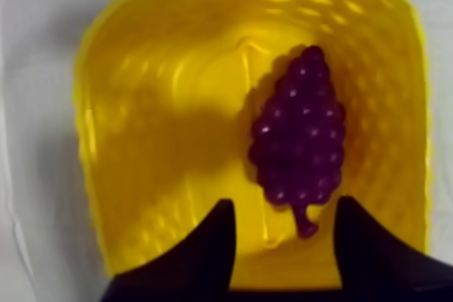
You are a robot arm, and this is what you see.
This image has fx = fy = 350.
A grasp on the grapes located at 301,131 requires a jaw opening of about 7 cm.
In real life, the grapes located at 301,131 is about 12 cm long.
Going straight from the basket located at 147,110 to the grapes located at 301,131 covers 12 cm.
